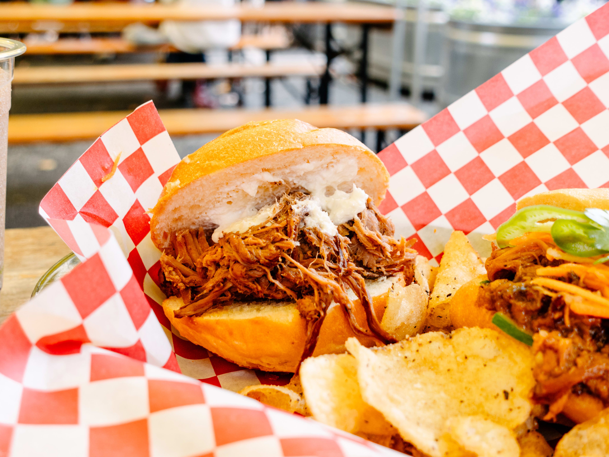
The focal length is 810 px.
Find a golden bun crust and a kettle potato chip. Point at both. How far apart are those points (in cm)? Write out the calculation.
Golden bun crust: pixel (256, 159), depth ≈ 29.6 cm
Kettle potato chip: pixel (452, 278), depth ≈ 31.2 cm
Offset across the image ≈ 8.7 cm
Depth offset = 31.2 - 29.6 = 1.6 cm
Total distance = √(offset across the image² + depth offset²) = √(8.7² + 1.6²) = 8.8 cm
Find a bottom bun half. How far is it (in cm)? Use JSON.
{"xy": [287, 326], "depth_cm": 28.8}
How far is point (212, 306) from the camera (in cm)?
29.8
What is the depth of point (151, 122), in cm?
33.5
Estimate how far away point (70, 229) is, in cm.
26.9
